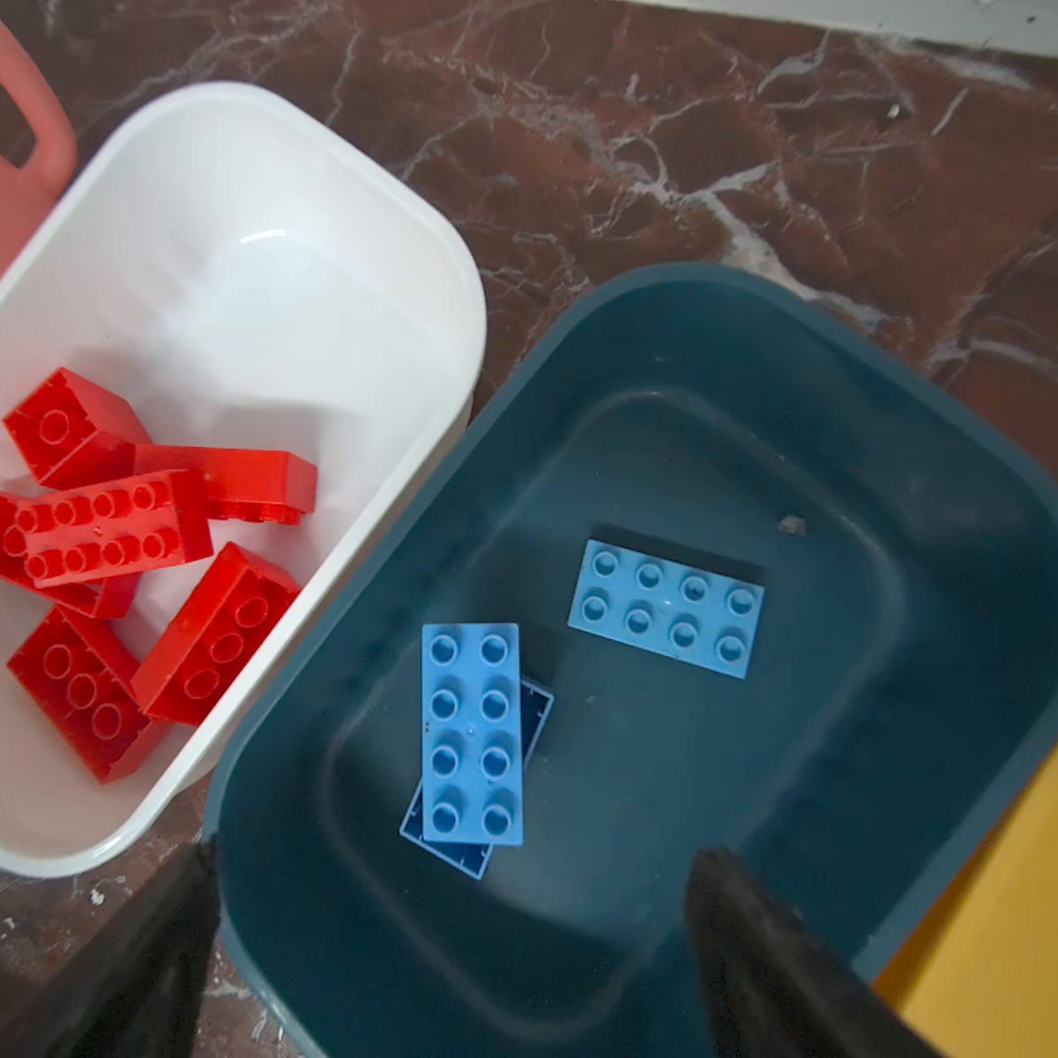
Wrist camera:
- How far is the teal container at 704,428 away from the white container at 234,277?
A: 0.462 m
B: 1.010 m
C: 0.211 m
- C
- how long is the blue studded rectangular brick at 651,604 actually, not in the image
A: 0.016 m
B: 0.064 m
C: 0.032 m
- B
